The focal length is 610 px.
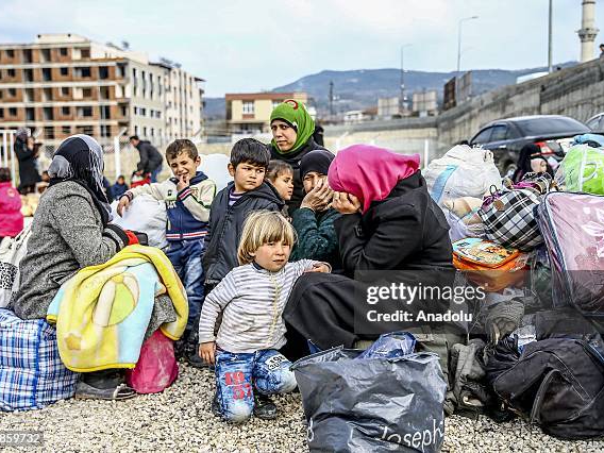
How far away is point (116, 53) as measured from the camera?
77193 millimetres

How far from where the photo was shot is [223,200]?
14.0 ft

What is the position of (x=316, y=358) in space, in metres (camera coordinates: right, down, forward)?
(0.07, 0.61, 2.80)

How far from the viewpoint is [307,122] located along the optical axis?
494cm

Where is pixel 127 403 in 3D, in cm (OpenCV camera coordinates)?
(-104, 105, 359)

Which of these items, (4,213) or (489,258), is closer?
(489,258)

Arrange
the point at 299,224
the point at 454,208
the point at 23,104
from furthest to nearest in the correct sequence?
the point at 23,104 → the point at 454,208 → the point at 299,224

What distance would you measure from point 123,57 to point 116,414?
71.7 meters

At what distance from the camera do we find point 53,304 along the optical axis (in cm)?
355

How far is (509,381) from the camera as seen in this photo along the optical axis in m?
3.12

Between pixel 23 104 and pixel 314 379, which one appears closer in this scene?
pixel 314 379

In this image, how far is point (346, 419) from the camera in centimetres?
263

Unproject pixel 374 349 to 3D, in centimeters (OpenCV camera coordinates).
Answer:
(36, 61, 301)

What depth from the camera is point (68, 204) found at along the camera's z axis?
11.9ft

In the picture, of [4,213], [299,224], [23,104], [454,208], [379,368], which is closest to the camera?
[379,368]

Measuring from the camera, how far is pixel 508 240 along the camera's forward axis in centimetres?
401

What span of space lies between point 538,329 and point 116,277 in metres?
2.46

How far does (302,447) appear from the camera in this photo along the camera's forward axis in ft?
9.98

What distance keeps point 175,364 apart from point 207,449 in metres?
1.04

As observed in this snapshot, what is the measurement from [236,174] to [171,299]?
0.96 m

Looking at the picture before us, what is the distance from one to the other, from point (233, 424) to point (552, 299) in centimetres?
203

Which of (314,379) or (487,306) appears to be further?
(487,306)

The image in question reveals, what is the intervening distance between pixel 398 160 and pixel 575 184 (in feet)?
4.93
